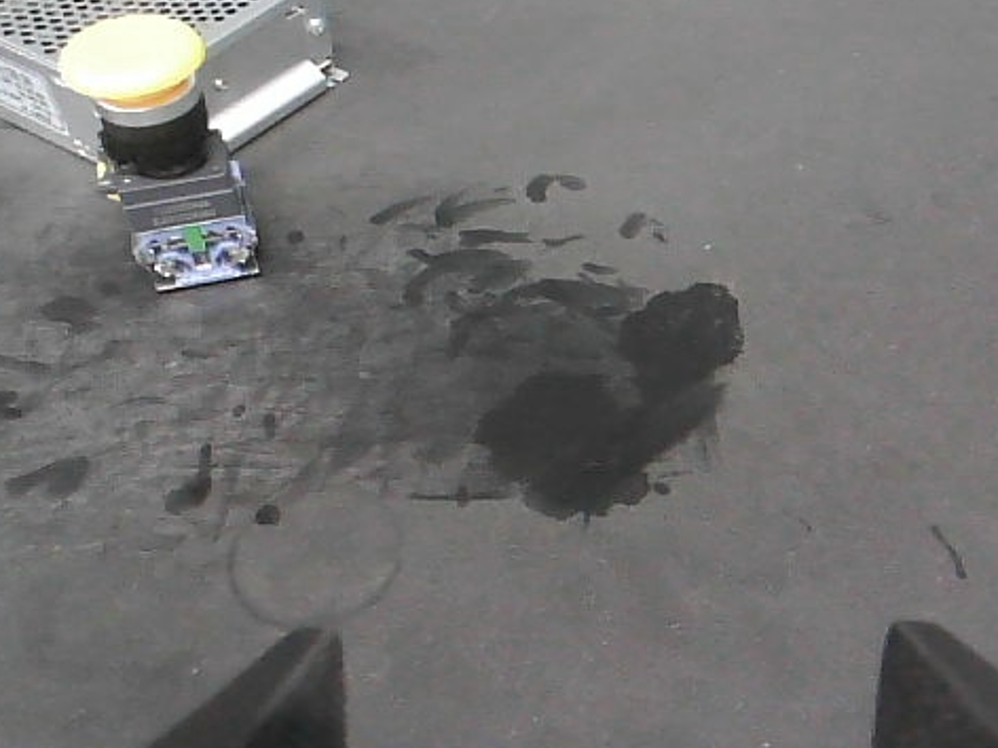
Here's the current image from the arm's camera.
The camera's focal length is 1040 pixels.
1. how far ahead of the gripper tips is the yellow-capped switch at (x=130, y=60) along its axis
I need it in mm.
roughly 211 millimeters
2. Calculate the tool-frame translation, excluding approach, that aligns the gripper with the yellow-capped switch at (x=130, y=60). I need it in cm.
left: 13.1 centimeters, then up: 6.5 centimeters
